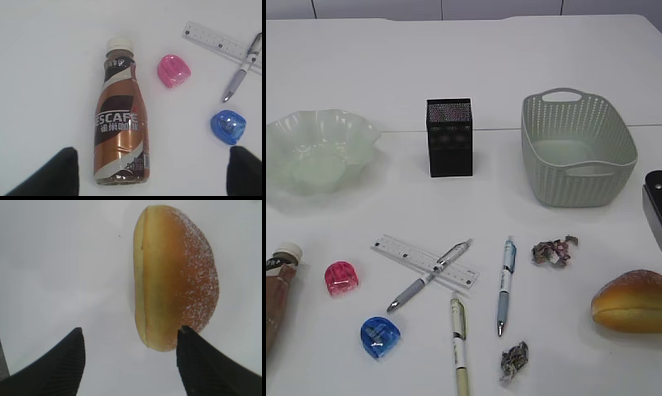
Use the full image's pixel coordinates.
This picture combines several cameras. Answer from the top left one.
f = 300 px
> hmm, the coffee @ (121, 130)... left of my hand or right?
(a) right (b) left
(b) left
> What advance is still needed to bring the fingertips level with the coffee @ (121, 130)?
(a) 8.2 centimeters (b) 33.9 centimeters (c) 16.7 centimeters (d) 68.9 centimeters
(c) 16.7 centimeters
